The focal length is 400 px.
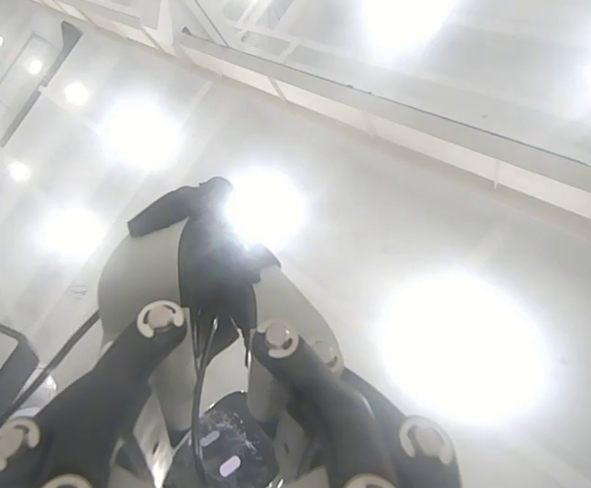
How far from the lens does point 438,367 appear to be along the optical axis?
5.050 metres

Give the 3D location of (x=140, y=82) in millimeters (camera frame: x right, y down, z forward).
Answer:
(-2352, -2401, 5696)

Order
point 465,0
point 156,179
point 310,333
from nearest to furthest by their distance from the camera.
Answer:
1. point 310,333
2. point 465,0
3. point 156,179

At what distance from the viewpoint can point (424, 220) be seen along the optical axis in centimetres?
538.9

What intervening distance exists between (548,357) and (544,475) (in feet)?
3.998

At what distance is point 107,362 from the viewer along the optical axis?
7.8cm

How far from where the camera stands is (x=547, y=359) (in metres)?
5.132

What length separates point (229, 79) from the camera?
5772 mm

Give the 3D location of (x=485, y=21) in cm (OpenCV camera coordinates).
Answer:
(198.0, -242.6, 480.1)

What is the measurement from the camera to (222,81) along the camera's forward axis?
577.1cm

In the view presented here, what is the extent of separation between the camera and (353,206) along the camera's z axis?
539.2 cm

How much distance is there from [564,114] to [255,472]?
5.254 m

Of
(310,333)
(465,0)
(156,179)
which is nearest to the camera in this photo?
(310,333)

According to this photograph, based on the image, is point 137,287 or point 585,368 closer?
point 137,287

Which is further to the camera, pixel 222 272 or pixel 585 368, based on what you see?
pixel 585 368

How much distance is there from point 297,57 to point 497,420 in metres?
4.981

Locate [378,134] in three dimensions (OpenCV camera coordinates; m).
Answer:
(0.995, -1.435, 5.528)

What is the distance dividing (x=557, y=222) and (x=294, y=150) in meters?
3.224

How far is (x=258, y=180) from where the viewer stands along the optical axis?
5.462 meters

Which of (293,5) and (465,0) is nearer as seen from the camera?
(465,0)

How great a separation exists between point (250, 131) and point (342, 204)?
1.640 metres

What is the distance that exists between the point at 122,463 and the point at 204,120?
19.669ft

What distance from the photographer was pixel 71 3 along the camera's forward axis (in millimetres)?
5541
